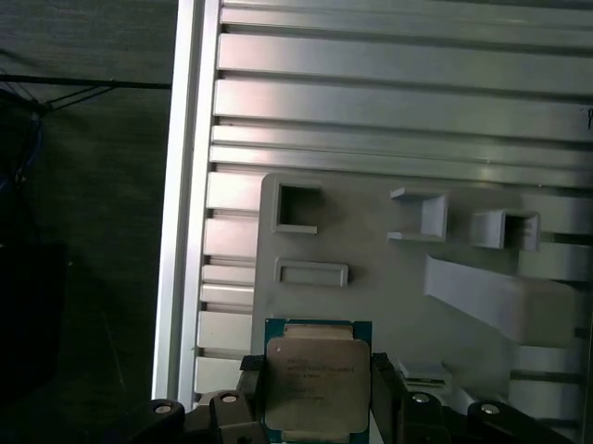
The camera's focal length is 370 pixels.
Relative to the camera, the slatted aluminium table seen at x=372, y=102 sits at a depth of 31.2 cm.
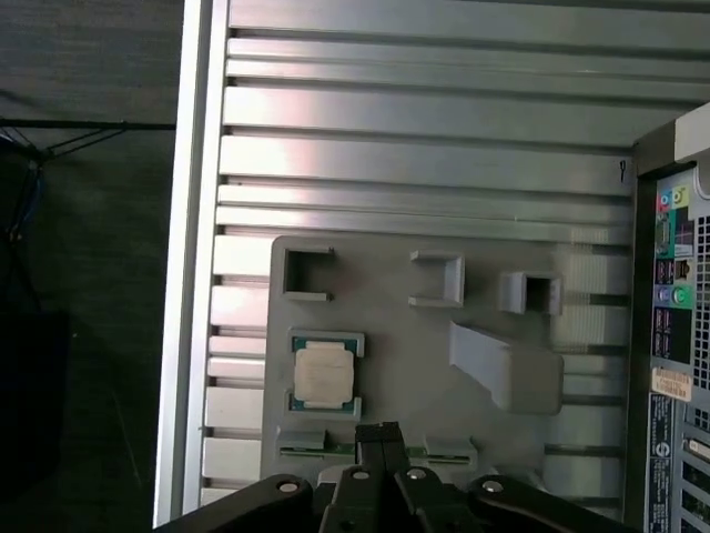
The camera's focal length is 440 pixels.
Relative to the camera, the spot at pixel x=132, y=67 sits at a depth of 122.8 cm.
